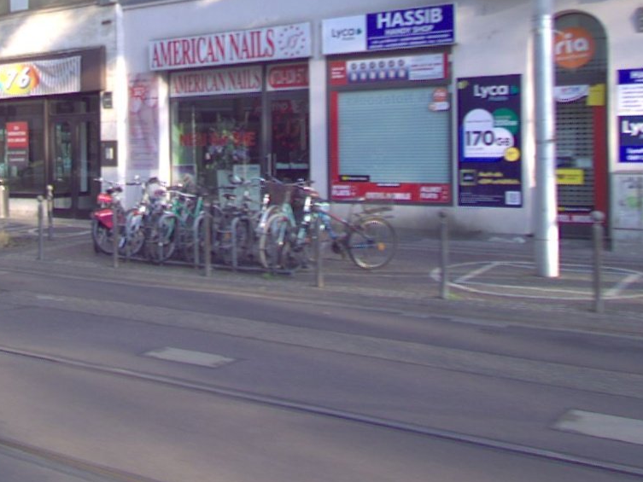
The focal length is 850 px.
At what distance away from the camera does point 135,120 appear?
55.5ft

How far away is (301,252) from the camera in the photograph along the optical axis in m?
10.7

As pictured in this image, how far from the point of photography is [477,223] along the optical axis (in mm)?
13953

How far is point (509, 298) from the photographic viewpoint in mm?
9595

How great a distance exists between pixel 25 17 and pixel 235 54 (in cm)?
568

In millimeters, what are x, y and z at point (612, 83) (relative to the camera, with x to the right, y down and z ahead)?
(4018, -2205, 12874)

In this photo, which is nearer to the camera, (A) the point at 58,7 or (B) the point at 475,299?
(B) the point at 475,299

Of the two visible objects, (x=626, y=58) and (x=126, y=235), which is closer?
(x=126, y=235)

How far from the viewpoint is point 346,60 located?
14702 mm

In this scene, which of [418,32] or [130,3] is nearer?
[418,32]

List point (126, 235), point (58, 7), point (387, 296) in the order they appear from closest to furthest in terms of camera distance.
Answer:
point (387, 296), point (126, 235), point (58, 7)

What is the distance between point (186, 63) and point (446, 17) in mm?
5043

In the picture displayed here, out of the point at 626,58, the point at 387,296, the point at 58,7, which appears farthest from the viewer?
the point at 58,7

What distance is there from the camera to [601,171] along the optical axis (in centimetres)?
1342

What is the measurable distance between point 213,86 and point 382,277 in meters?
7.06

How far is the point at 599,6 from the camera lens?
42.2 ft

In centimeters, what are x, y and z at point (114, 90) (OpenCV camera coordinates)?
(-420, -297, 1686)

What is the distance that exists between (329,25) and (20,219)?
27.6 feet

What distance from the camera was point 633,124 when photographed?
1283cm

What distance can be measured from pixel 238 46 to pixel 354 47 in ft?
7.52

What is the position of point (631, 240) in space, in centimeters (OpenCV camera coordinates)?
(410, -6, 1267)

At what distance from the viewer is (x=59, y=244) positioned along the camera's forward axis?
14266 millimetres

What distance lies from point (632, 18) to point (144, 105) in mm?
8806
